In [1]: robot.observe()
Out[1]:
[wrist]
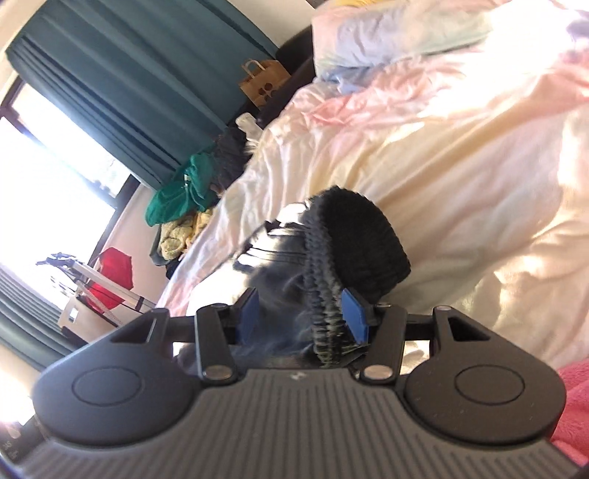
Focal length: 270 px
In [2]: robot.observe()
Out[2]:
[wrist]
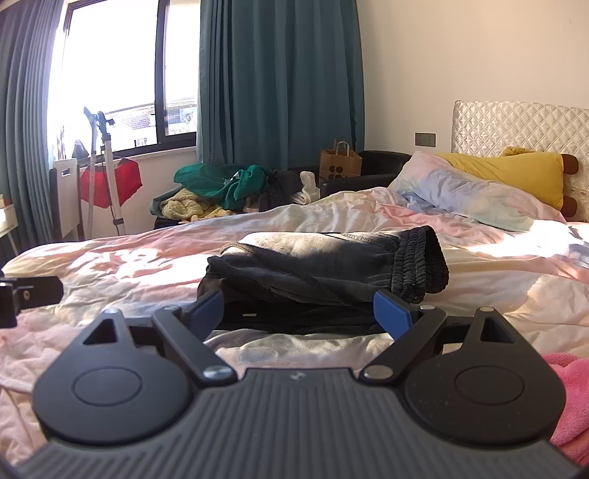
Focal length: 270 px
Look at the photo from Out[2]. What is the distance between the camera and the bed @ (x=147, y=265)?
1.8 ft

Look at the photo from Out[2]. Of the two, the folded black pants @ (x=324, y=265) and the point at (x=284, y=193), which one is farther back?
the point at (x=284, y=193)

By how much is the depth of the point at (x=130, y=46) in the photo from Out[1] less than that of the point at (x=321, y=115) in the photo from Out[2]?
2.5 ft

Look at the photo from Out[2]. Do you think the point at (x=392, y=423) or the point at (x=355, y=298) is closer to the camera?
the point at (x=392, y=423)

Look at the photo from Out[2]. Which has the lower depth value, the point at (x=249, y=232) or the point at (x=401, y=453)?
the point at (x=401, y=453)

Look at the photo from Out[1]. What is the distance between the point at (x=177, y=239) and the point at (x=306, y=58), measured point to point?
4.1 ft

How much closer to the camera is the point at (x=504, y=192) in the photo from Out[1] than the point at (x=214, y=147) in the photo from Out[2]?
4.8 ft

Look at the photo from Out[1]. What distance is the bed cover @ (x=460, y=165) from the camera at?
0.9 ft

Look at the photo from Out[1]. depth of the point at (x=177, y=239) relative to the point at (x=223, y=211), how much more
2.5 ft

